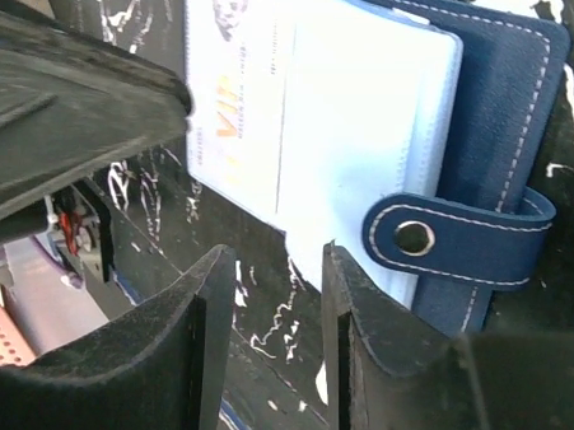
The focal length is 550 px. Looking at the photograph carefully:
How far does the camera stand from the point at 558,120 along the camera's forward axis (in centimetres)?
13.0

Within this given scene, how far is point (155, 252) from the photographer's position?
34.9 centimetres

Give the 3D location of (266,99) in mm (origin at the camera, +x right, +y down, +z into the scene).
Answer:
(-7, -41, 194)

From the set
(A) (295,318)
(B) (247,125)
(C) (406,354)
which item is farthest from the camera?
(A) (295,318)

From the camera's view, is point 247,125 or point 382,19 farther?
point 247,125

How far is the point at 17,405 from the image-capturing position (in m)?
0.046

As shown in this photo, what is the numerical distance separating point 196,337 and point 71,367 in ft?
0.126

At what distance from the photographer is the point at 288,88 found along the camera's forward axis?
182mm

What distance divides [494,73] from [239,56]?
0.316 feet

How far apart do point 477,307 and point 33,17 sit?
15.0 cm

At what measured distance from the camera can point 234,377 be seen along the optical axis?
31.6 cm

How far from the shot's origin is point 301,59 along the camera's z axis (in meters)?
0.173

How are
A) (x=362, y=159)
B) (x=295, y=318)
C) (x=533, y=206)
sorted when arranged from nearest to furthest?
(x=533, y=206) → (x=362, y=159) → (x=295, y=318)

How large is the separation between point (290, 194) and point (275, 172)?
0.036ft

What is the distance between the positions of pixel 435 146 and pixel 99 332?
0.095 m

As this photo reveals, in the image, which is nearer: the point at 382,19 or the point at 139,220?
the point at 382,19

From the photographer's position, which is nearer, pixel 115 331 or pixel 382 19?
pixel 115 331

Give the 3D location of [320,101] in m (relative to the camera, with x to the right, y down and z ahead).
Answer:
(0.010, -0.035, 0.170)

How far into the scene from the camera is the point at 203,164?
0.243m

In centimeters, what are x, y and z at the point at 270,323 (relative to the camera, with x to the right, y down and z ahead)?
(-0.8, 5.1, 26.3)

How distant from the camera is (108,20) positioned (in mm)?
304

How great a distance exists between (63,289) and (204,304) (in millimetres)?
497

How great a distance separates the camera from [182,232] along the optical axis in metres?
0.308
